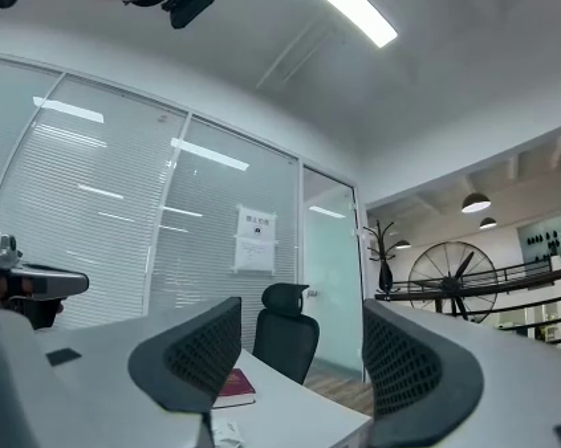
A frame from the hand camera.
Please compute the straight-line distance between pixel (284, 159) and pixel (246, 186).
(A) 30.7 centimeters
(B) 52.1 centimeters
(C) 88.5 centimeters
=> (B) 52.1 centimeters
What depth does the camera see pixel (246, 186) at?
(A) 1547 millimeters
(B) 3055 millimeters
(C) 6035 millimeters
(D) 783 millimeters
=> (A) 1547 millimeters
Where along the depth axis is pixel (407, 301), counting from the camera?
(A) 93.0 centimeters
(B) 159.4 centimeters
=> (B) 159.4 centimeters
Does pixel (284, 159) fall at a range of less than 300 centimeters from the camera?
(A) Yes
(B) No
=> (A) Yes
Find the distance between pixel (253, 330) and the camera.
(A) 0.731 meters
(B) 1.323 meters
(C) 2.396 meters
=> (B) 1.323 meters
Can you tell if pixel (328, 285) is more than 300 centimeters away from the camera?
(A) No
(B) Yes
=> (A) No
